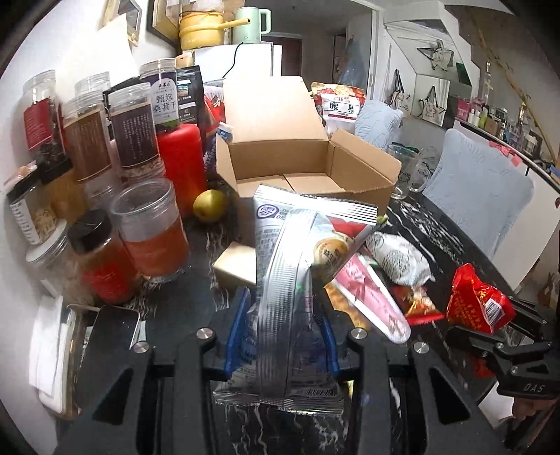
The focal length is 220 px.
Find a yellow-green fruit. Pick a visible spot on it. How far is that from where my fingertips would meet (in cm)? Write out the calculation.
Where the fingertips would meet: pixel (278, 292), depth ≈ 13.1 cm
Yellow-green fruit: pixel (209, 206), depth ≈ 31.3 cm
Forward = object depth − fingertip depth = 31.3 − 13.1 = 18.2 cm
Right of the fingertips ≈ -10.6 cm
Down from the fingertips ≈ -8.1 cm
Distance = √(forward² + right² + down²) = √(18.2² + (-10.6)² + (-8.1)²) = 22.6 cm
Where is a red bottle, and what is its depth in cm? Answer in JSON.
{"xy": [182, 164], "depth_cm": 29.5}
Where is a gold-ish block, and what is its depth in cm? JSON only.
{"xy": [235, 268], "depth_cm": 22.4}
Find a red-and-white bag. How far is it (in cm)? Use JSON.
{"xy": [340, 104], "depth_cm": 52.5}
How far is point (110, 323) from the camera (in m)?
0.180
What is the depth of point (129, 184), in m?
0.227
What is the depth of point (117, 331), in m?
0.175
